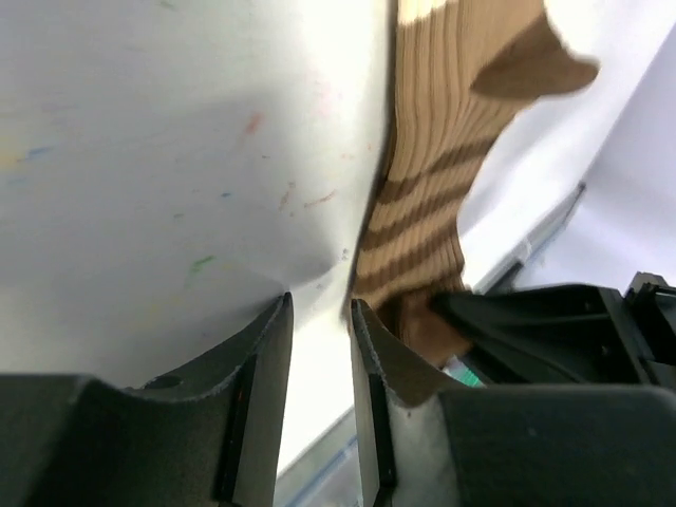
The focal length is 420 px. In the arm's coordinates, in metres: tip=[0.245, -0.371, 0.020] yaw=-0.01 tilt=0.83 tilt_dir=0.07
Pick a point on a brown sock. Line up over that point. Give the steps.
Brown sock: at (475, 60)
Where the gripper would land: (300, 289)
Gap right in the picture ≈ 0.075 m
Gap up in the picture ≈ 0.065 m
Picture right, in the arm's axes = (cos(yaw), sin(yaw)) = (cos(-0.01), sin(-0.01)) = (1.000, -0.010)
Picture up, in the arm's axes = (-sin(yaw), cos(yaw)) = (0.010, 1.000)
Move = gap right × picture right + gap up × picture up = 0.075 × (1.000, -0.010) + 0.065 × (0.010, 1.000) = (0.076, 0.064) m
Target = tip + move = (0.245, -0.371) + (0.076, 0.064) = (0.321, -0.307) m
Length of the move = √(0.076² + 0.064²) = 0.099 m
Lined up to begin with (within 0.02 m)? 0.099 ≥ 0.02, so no
